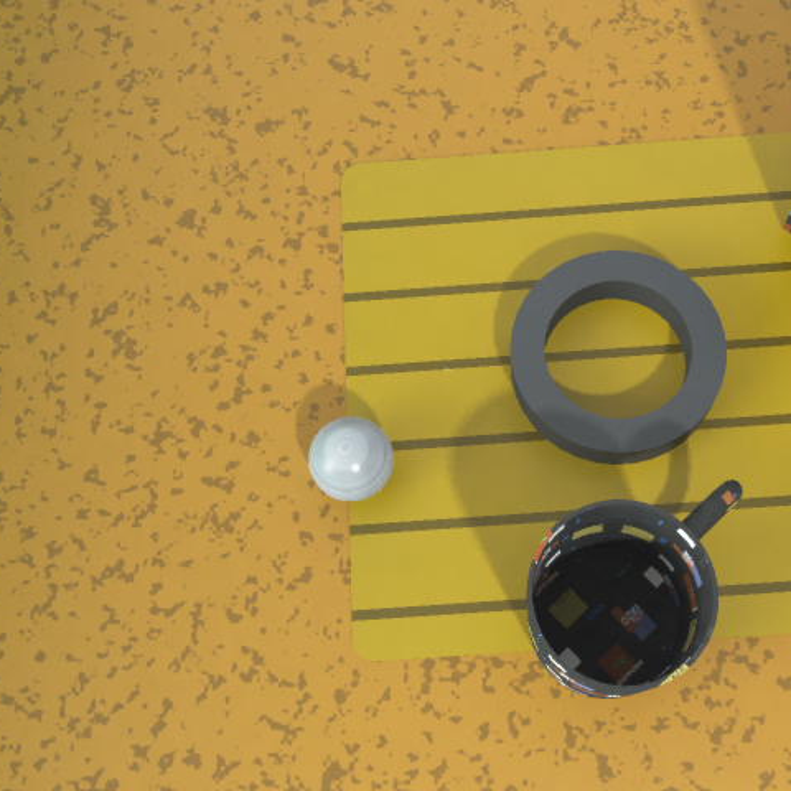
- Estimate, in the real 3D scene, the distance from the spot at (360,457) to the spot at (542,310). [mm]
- 124 millimeters
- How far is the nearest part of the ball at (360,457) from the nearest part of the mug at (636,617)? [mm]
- 89 millimeters
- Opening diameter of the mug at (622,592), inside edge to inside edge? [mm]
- 74 millimeters
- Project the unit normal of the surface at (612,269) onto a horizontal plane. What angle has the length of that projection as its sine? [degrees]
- 0 degrees
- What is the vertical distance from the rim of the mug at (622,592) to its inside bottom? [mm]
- 92 millimeters
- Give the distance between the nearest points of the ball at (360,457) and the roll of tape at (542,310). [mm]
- 71 millimeters
